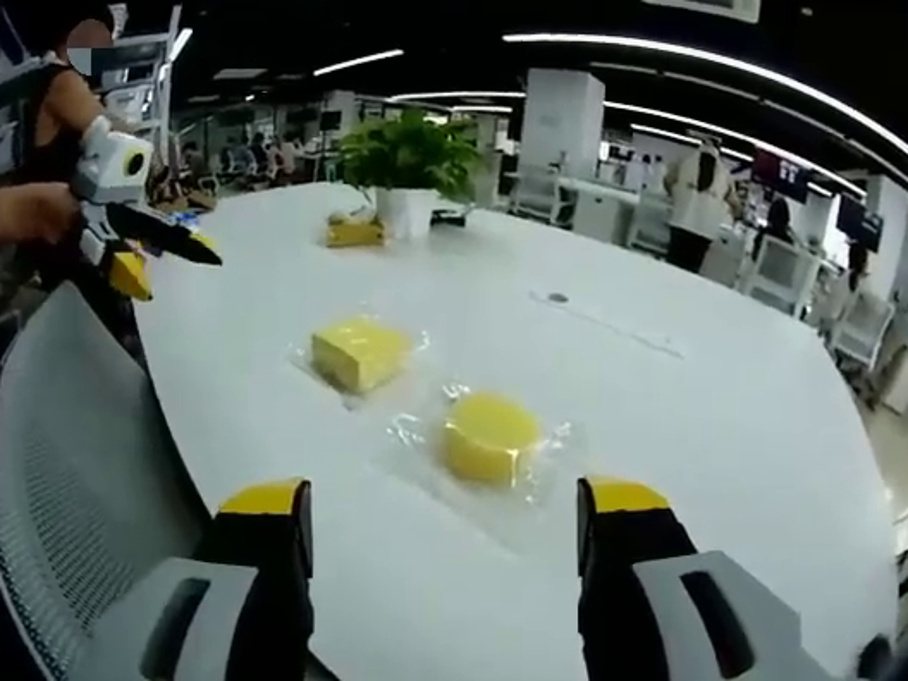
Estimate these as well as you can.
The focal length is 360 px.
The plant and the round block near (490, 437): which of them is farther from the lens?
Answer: the plant
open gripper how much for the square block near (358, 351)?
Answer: 9.6 centimeters
